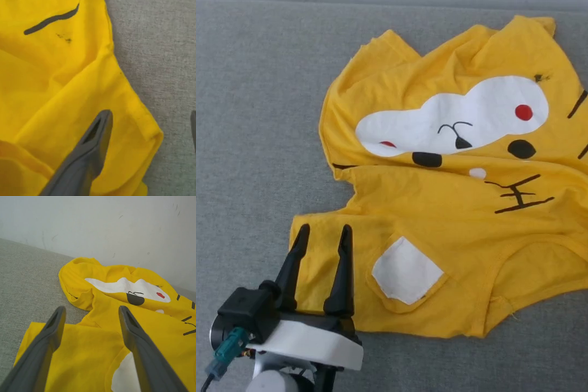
In this photo, of point <142, 183> and point <157, 52>, the more distant one is point <157, 52>.
The range from the camera to point <89, 60> is 0.14 m.
Point <177, 59> sits 0.14 m from the camera.
By my estimate, point <97, 38> is 0.15 m from the camera.
Measured point to point, point <70, 56> and point <157, 52> are 0.06 m apart.
Point <70, 56> sits 0.15 m from the camera.
In the real scene, point <97, 38> and point <187, 11> are separated by 0.08 m, point to point.
Point <187, 11> lies at roughly 0.16 m from the camera.
